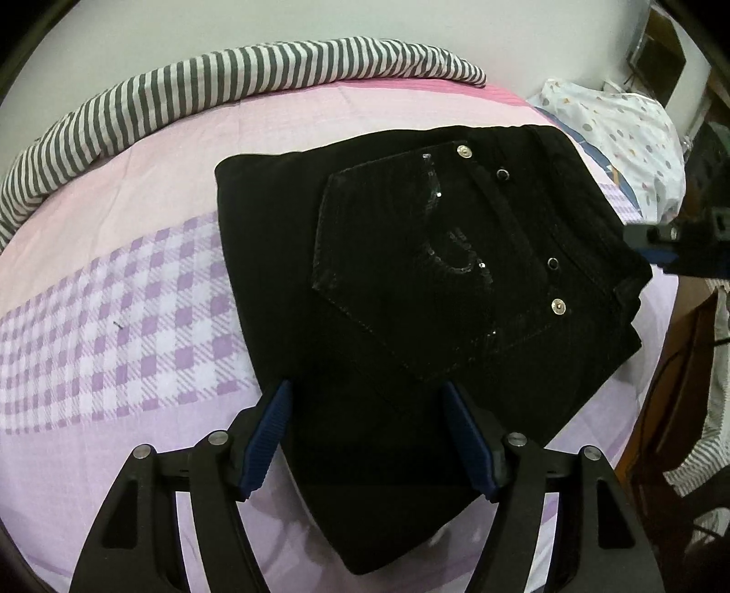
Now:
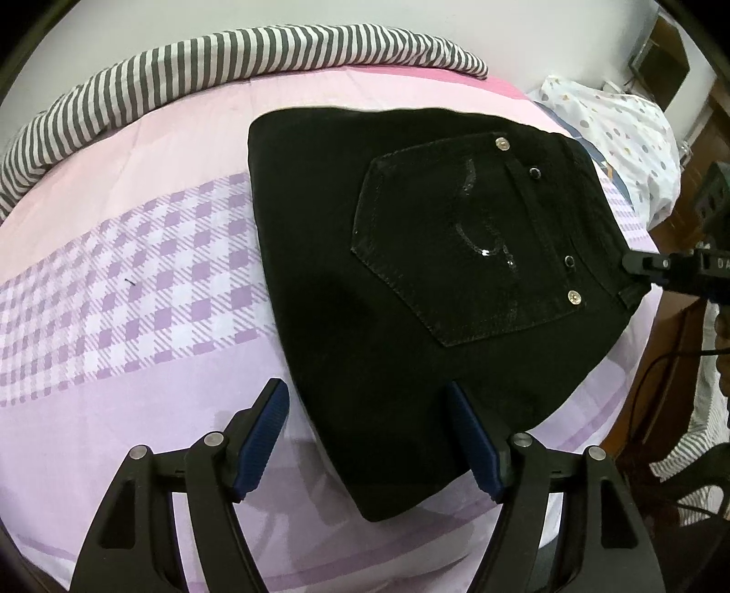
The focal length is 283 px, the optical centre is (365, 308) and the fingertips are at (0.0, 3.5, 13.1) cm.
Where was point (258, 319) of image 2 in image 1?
[238, 371]
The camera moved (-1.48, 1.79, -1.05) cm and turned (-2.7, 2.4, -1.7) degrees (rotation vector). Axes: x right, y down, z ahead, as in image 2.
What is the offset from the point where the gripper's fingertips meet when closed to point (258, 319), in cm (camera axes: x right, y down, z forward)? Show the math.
Same point in image 1: (238, 371)
Lens distortion: too large to triangulate
Estimated depth ≈ 14.1 cm
Right of the camera ≈ -5.7 cm
Down from the camera ≈ 0.6 cm
From the fingertips = (right, down, depth) - fingertips = (-5.7, 0.6, 14.1) - (0.0, 3.5, 13.1) = (-5.7, -2.9, 1.0) cm
If I closed now, would that point be between the fingertips? no
